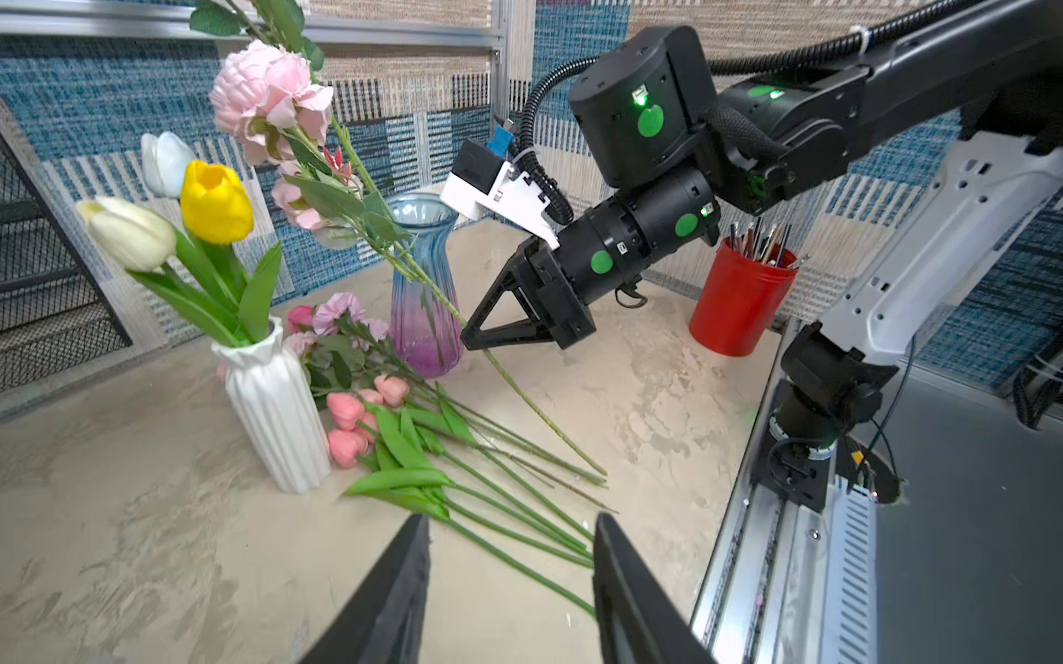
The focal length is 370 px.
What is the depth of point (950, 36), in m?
0.210
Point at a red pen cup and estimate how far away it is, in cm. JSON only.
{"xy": [747, 286], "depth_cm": 55.0}
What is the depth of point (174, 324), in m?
0.559
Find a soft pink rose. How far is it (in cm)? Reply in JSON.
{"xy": [267, 98], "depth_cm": 23.0}
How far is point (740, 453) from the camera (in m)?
0.465
